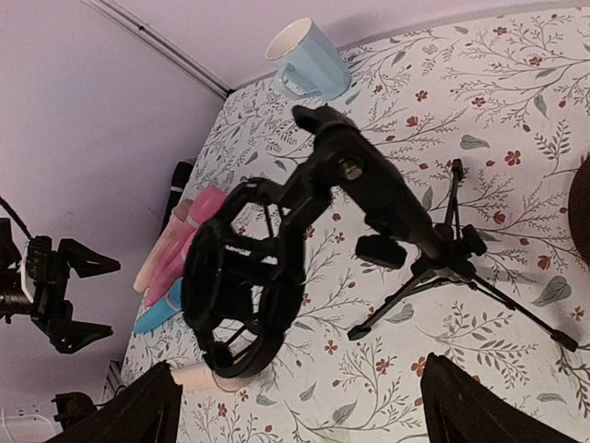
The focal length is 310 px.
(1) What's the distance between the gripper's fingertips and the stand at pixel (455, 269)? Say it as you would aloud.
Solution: Thirteen centimetres.
